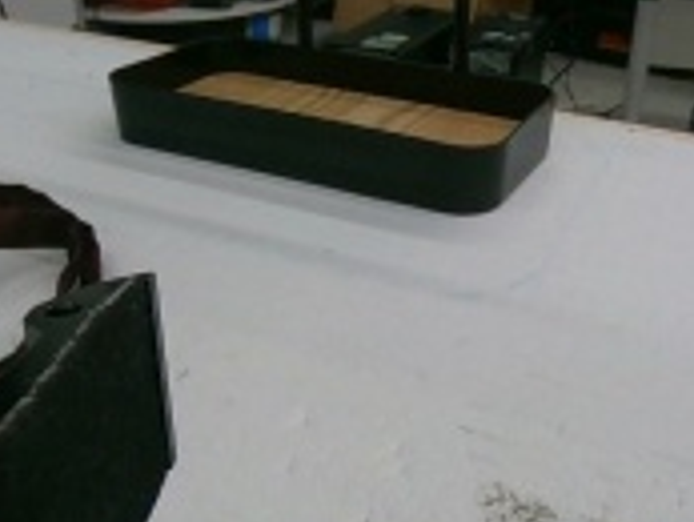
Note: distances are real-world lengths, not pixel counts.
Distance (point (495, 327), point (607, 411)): 2.0 inches.
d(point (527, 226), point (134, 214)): 6.2 inches.
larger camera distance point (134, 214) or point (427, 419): Point (134, 214).
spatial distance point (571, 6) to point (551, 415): 108.1 inches.
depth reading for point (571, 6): 108.8 inches.
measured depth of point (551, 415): 9.5 inches.
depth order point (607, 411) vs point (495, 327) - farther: Point (495, 327).
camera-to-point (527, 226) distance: 13.6 inches.
